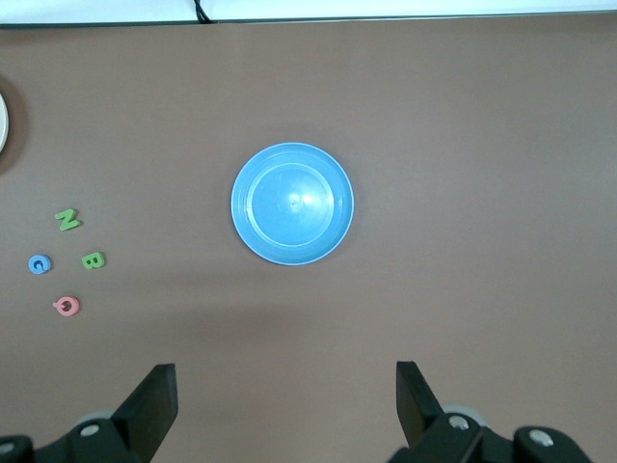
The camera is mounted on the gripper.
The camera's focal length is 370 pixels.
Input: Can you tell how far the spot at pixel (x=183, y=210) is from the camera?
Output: about 0.625 m
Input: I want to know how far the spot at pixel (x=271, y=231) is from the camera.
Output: about 0.620 m
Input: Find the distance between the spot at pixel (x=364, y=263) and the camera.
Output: about 0.629 m
